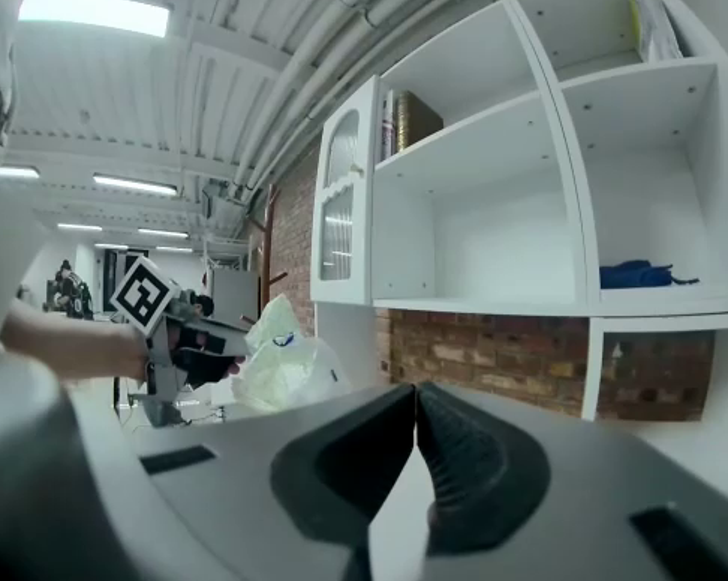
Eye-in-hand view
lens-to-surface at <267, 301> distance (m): 0.92
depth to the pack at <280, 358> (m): 0.23
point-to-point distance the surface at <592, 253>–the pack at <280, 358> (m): 0.36
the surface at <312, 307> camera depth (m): 1.51
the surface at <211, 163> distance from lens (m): 2.67
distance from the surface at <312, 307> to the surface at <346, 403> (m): 1.46
